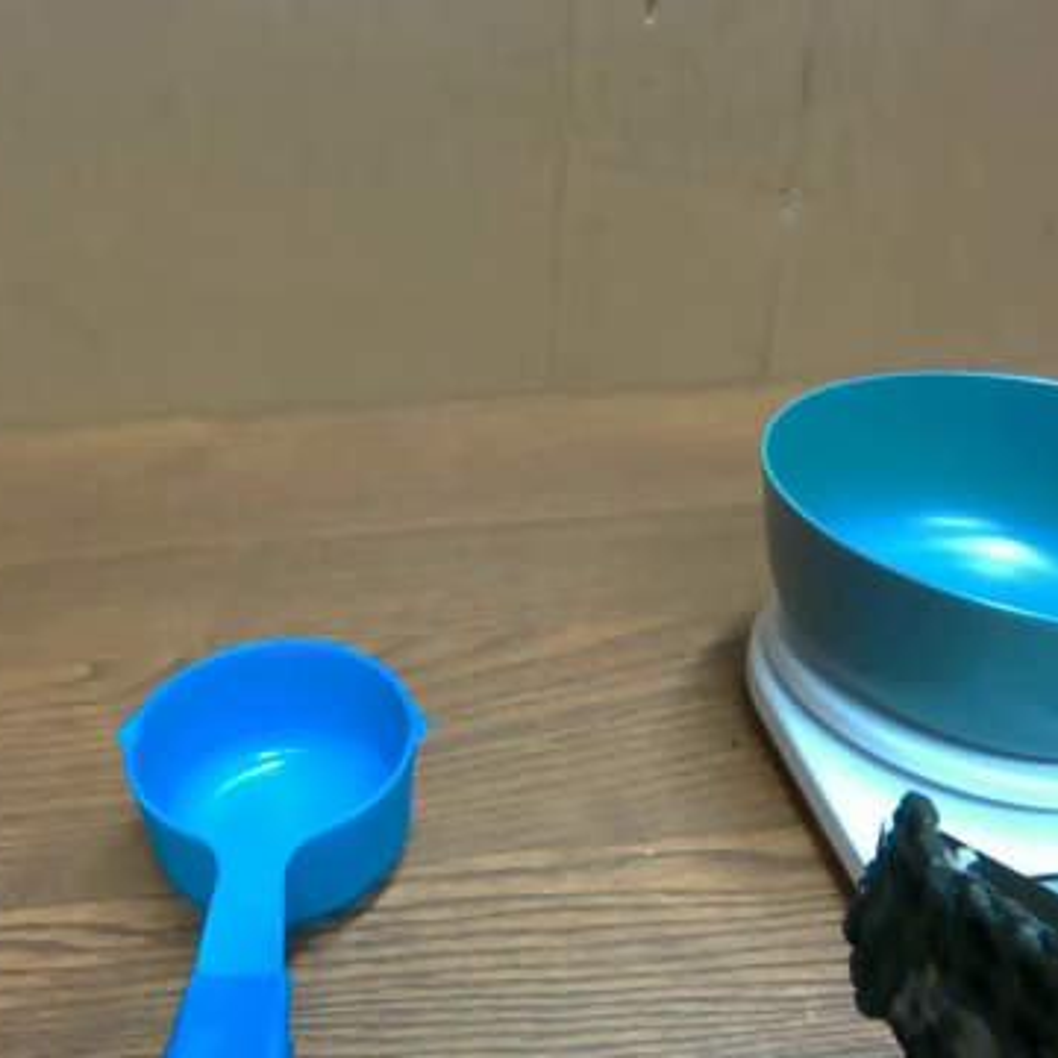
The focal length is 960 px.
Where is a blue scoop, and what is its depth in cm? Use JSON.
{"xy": [271, 736], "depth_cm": 33.1}
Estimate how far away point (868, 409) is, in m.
0.368
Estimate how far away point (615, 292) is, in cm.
60.8
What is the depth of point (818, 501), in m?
0.365
